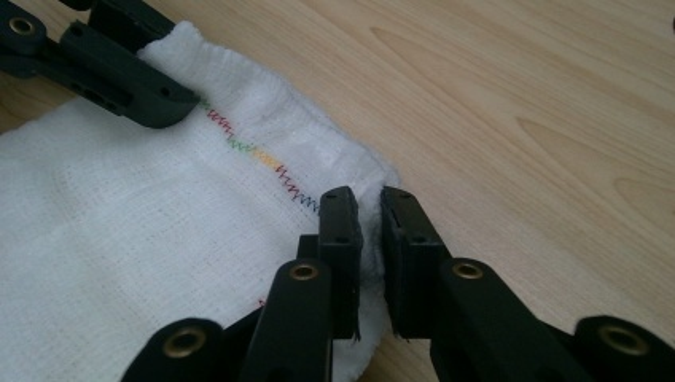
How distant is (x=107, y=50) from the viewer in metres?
0.11

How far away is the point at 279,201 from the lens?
96 millimetres

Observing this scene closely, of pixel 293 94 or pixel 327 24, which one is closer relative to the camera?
pixel 293 94

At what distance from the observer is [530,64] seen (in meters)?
0.15

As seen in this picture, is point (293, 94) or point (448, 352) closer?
point (448, 352)

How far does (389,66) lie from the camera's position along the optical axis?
0.15 metres

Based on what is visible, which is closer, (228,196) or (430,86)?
(228,196)

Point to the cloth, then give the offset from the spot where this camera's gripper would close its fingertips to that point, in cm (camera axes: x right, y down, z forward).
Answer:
(118, 231), offset (-6.7, 0.4, -2.1)

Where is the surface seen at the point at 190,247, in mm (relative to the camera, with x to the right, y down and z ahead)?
(-38, 15, 90)

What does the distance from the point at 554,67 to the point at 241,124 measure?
13.3cm

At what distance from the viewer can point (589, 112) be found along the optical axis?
0.14 metres

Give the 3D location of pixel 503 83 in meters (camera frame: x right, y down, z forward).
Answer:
(0.070, -0.045, 0.143)

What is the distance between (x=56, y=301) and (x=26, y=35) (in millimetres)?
74

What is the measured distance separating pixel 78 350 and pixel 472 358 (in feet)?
0.28

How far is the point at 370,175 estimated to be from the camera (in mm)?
100

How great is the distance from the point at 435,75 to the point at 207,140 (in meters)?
0.10

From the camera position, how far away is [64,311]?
0.271ft

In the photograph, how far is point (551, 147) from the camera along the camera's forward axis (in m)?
0.13
